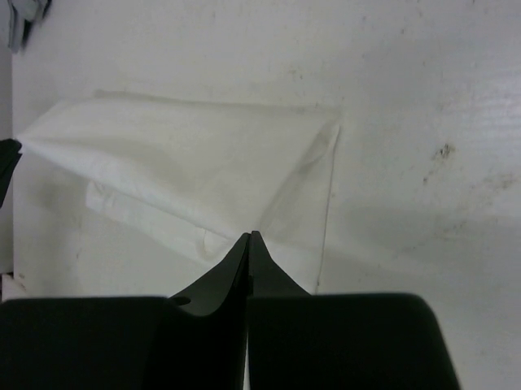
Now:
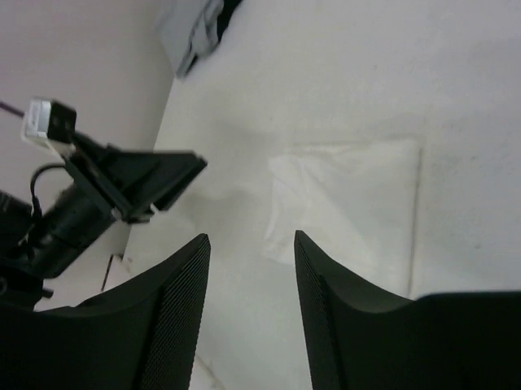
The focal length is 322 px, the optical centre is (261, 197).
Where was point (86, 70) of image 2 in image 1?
out of view
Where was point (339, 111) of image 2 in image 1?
[189, 73]
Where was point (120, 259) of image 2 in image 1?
[11, 277]
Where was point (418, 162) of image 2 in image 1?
[268, 119]
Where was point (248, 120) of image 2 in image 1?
[103, 96]
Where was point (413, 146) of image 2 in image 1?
[262, 102]
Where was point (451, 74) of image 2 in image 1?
[283, 17]
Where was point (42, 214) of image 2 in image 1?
moved
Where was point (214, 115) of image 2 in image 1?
[67, 95]
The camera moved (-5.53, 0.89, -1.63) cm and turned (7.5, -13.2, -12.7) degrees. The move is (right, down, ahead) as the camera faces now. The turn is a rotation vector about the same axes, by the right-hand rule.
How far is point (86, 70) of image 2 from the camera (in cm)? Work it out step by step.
Same point in image 1: out of view, so can't triangulate
Depth ≈ 66.8 cm
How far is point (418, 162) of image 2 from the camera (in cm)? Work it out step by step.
Same point in image 1: (268, 119)
Lens distortion: small
Without the rotation = (268, 119) rotated by (-7.5, 13.2, 12.7) degrees = (355, 172)
Parallax in x = 355 - 418 = -63 px
Pixels from centre = 355 - 261 = 94 px
Depth = (focal length × move right - pixels from centre × move ahead) / parallax = (322 × (-5.53) - 94 × (-1.63)) / (-63) = (-1780.66 - (-153.22)) / (-63) = -1627.44 / (-63) = 25.8 cm
